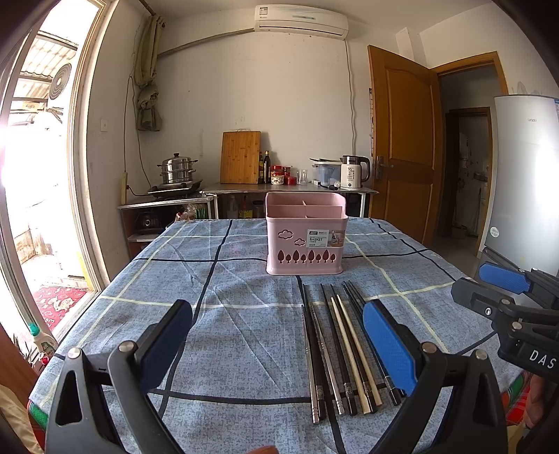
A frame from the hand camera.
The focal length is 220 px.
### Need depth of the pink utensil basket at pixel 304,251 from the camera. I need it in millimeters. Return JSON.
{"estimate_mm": 383}

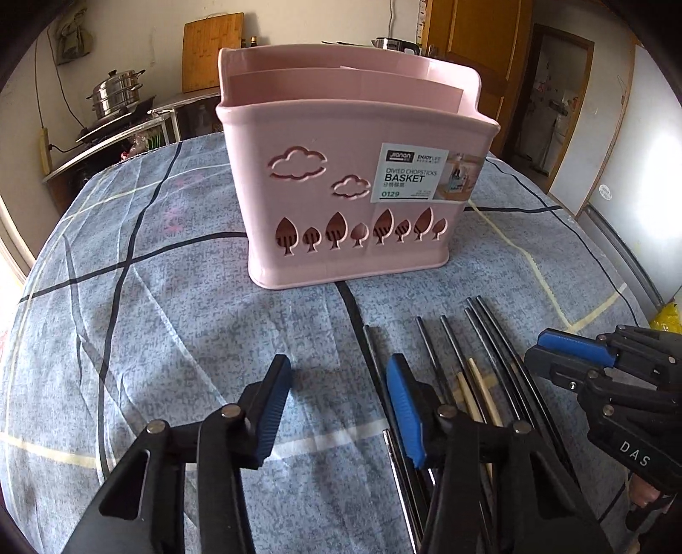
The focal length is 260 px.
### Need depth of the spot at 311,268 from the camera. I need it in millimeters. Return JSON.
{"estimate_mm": 157}

